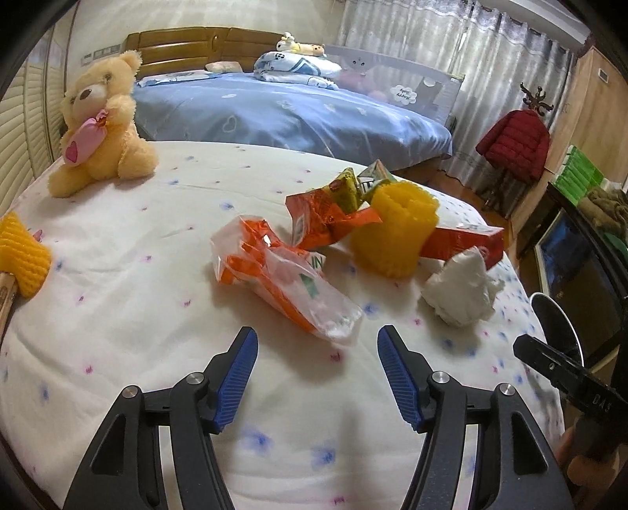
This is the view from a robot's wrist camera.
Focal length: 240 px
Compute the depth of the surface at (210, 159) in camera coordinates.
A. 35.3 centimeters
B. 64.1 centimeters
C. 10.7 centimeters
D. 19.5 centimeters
A
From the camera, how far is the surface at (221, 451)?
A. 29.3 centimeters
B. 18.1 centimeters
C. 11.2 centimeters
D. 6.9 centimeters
C
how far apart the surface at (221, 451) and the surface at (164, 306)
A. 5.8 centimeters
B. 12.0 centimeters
B
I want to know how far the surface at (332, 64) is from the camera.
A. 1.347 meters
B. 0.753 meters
A
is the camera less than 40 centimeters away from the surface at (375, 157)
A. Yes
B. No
B
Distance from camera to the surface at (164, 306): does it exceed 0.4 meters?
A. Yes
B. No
B
